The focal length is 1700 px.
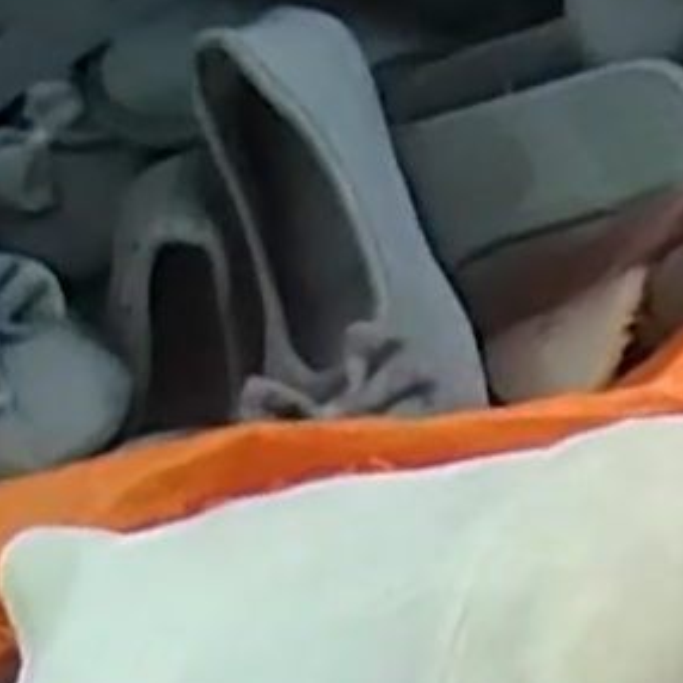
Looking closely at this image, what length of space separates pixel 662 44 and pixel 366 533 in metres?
0.364

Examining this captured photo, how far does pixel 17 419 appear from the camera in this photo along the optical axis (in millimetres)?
708

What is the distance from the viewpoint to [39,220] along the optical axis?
77.3 centimetres

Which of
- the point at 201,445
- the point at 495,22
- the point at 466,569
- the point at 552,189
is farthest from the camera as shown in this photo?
the point at 495,22

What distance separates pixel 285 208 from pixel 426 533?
1.104 feet

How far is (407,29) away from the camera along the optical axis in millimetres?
812

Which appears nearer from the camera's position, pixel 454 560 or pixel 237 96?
pixel 454 560

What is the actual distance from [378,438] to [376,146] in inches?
7.19

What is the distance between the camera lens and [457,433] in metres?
0.558

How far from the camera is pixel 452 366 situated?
66.0cm

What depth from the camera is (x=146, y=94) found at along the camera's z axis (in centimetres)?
80.4

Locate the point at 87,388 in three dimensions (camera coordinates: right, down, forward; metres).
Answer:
(-0.107, 0.020, 0.717)

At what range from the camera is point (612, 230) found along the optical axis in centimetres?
68.4

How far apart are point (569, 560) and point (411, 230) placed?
34.1 centimetres

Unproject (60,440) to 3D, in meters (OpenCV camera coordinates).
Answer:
(-0.116, 0.041, 0.708)

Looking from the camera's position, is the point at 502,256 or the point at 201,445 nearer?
the point at 201,445

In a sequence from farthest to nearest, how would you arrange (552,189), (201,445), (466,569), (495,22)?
(495,22), (552,189), (201,445), (466,569)

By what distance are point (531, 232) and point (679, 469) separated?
1.016 feet

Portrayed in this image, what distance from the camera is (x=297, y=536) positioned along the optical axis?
0.408 meters

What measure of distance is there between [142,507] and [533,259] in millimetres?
207

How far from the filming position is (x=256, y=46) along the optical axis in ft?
2.319

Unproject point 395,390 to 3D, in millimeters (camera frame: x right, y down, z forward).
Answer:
(20, 19, 644)

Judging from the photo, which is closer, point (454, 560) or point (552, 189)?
point (454, 560)
